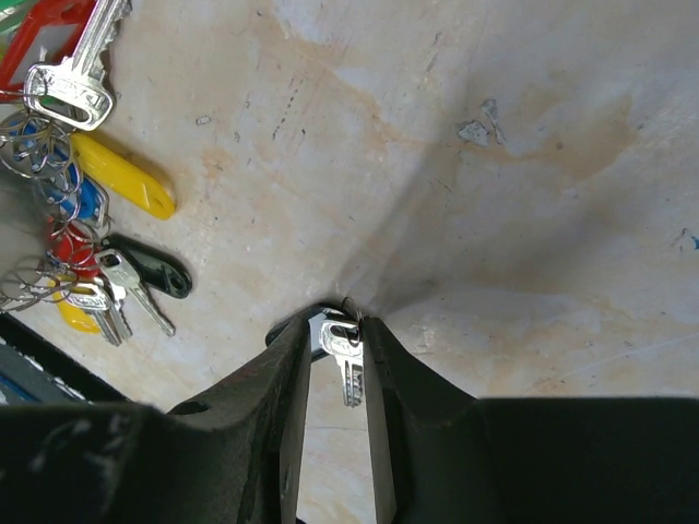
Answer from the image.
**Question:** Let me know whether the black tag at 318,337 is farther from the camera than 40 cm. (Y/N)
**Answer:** N

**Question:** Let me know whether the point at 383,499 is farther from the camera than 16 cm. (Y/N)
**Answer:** N

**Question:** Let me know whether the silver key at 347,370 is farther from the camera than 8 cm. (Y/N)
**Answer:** Y

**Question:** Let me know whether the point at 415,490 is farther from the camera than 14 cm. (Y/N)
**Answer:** N

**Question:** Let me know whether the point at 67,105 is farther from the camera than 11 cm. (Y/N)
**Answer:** Y

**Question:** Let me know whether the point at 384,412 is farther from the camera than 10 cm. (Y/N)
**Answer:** N

